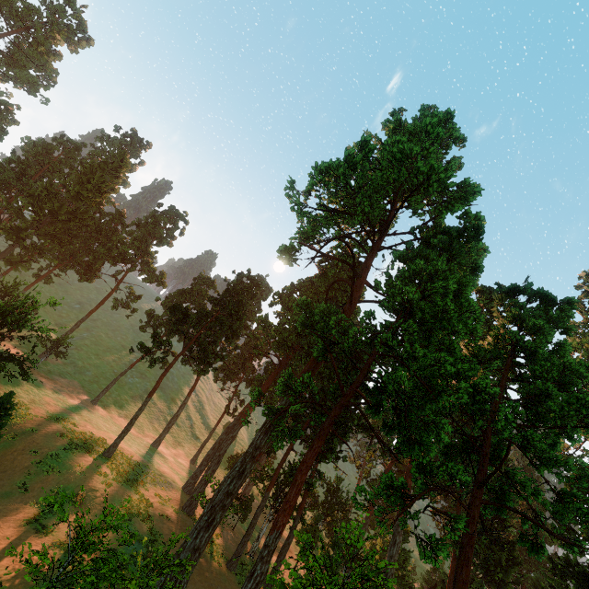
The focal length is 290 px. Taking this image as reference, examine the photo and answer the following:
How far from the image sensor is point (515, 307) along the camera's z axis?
21.1 m

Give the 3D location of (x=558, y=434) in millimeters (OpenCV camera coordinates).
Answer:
(15934, 8481, 17797)

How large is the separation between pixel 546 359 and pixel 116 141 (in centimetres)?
7540

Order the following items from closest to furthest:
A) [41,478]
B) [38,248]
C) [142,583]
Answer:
[142,583] < [41,478] < [38,248]

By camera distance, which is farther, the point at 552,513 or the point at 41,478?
the point at 41,478

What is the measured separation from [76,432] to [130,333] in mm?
48136

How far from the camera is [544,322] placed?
2011cm

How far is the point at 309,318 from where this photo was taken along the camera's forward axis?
2061 centimetres

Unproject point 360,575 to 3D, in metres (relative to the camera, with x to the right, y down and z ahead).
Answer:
(3.38, 14.45, 15.14)

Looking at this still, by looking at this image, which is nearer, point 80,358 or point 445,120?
point 445,120

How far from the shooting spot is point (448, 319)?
57.7 feet

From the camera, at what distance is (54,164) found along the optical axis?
47.8 m

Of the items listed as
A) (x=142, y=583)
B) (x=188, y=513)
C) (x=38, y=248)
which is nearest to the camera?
(x=142, y=583)

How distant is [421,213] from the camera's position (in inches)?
1261

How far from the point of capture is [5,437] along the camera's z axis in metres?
23.3

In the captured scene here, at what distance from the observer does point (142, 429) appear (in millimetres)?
43562

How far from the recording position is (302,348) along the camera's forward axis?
34.9 metres

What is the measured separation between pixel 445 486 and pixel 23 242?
64.2 metres

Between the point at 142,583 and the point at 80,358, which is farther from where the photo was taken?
the point at 80,358

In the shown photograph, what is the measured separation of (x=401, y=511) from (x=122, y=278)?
47.6 metres

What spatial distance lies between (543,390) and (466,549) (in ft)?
30.9

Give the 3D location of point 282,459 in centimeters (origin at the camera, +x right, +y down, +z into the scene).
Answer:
(-112, 1613, 2875)

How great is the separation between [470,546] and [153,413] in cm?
4947
